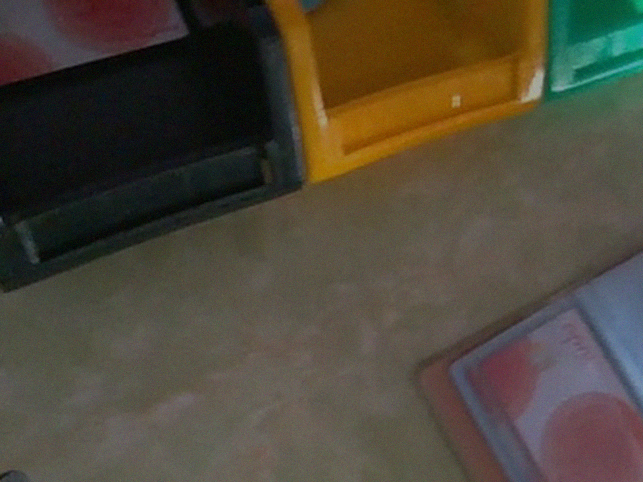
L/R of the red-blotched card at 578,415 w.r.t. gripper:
right
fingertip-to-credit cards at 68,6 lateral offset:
left: 0.149 m
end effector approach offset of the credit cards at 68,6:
0.264 m
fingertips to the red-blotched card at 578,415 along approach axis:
0.177 m
